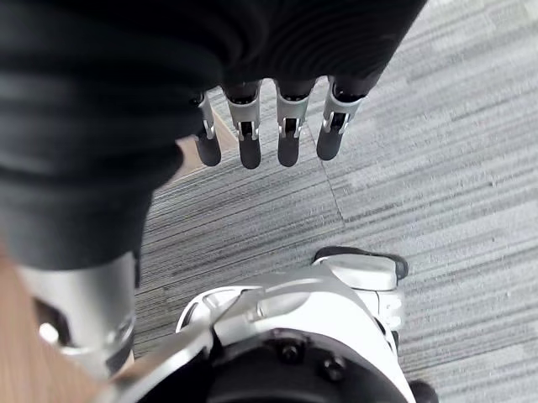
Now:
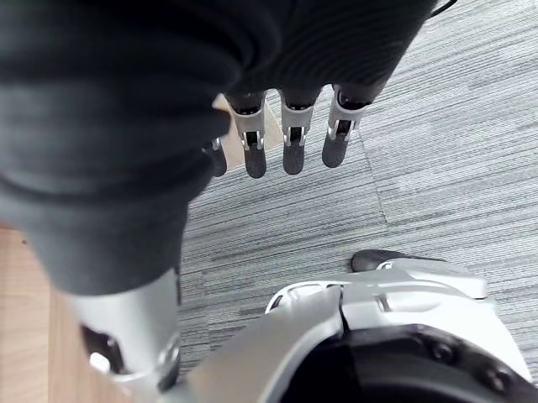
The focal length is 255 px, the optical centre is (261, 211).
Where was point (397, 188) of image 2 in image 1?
[349, 184]
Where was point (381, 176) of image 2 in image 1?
[334, 174]
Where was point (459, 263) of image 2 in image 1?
[408, 252]
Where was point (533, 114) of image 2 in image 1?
[464, 105]
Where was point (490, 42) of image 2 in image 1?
[423, 34]
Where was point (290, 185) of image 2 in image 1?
[247, 189]
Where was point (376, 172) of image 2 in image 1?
[329, 170]
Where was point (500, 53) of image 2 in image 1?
[433, 45]
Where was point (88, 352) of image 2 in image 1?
on the gripper
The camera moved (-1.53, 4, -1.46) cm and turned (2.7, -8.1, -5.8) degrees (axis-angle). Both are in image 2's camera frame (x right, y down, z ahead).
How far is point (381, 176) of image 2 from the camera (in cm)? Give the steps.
Match in image 1: (334, 174)
Lens distortion: small
With the camera's turn undone = (334, 174) rotated by (-2.7, 8.1, 5.8) degrees = (377, 194)
Shift in y = 194 − 176 = 18 px
Pixels from centre = 194 − 211 = -17 px
Depth = (focal length × move down − pixels from centre × move ahead) ÷ shift = (255 × 4 − (-17) × (-1.46)) ÷ 18 = (1020 − 24.82) ÷ 18 = 995.18 ÷ 18 = 55.3 cm
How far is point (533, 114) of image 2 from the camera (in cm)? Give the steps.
Match in image 1: (464, 105)
Lens distortion: too large to triangulate
Depth by eye ≈ 48.0 cm
